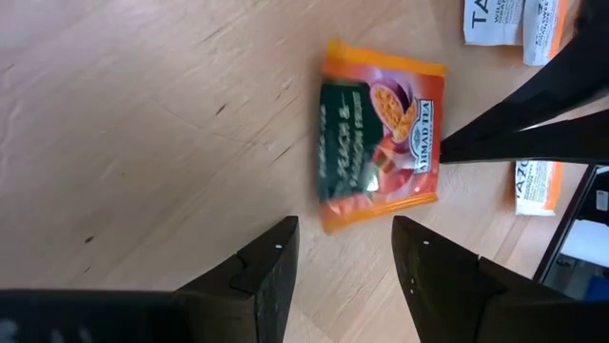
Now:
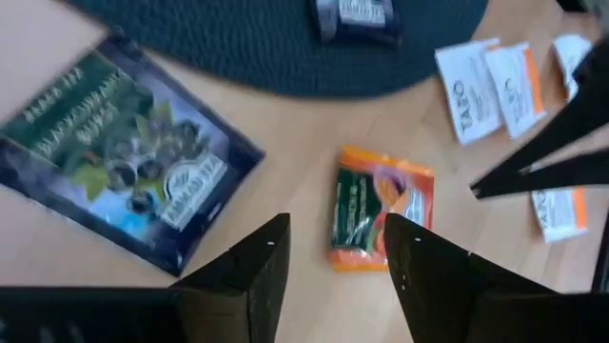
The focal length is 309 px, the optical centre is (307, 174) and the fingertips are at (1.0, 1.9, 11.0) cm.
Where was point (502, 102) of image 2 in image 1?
[527, 10]
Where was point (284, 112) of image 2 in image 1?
out of view
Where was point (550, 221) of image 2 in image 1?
[524, 190]
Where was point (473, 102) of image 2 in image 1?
out of view
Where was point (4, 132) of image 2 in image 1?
out of view
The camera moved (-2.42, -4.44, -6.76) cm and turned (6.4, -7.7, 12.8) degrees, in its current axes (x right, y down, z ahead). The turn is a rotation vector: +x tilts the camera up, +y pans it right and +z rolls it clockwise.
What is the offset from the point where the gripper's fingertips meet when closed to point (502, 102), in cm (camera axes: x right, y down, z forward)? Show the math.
Same point in image 1: (527, 10)
Lens distortion: small
With the camera's turn undone = (527, 10) rotated by (-6.4, 7.7, -12.8) degrees = (537, -12)
Disparity in y = -12 - 102 = -114 px
Pixels from centre = -12 - 174 = -186 px
Depth = (focal length × move down - pixels from centre × move ahead) / disparity = (309 × (-4.44) - (-186) × (-6.76)) / (-114) = (-1371.96 - 1257.36) / (-114) = -2629.32 / (-114) = 23.1 cm
Right of the camera ≈ 14.8 cm
Down from the camera ≈ -5.5 cm
From the fingertips = (right, down, depth) - fingertips = (14.8, -5.5, 23.1) - (1.0, 1.9, 11.0) = (13.8, -7.4, 12.1) cm
If I closed now, would that point be between the fingertips? no
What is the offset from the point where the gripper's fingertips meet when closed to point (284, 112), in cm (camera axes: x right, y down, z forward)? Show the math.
Same point in image 1: out of view, so can't triangulate
Estimated depth ≈ 15.3 cm
Right of the camera = (x - centre x) × depth / focal length = (284 - 307) × 15.3 / 309 = -1.1 cm
Down from the camera = (y - centre y) × depth / focal length = (112 - 174) × 15.3 / 309 = -3.1 cm
From the fingertips = (right, down, depth) - fingertips = (-1.1, -3.1, 15.3) - (1.0, 1.9, 11.0) = (-2.1, -5.0, 4.3) cm
If I closed now, would that point be between the fingertips? no
